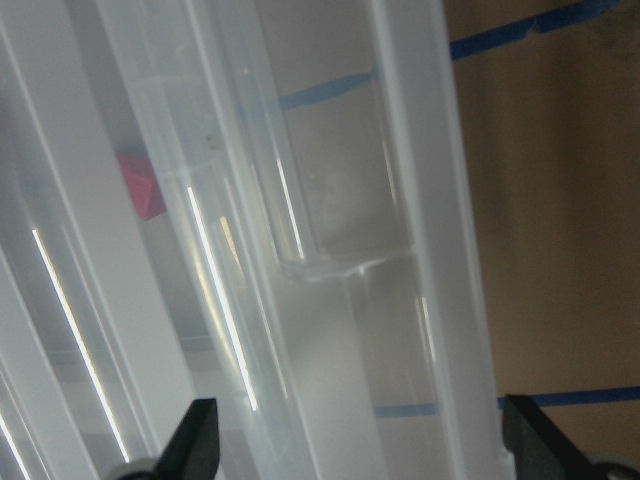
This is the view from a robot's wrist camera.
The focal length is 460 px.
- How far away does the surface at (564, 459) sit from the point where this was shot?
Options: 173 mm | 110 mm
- 110 mm
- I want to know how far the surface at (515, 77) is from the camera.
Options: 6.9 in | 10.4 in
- 10.4 in
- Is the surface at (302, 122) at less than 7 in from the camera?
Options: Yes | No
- No
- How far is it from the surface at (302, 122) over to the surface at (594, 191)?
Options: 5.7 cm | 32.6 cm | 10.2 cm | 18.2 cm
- 18.2 cm
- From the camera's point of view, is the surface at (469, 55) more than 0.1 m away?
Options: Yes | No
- Yes
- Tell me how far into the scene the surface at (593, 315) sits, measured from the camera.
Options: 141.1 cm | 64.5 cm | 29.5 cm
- 29.5 cm
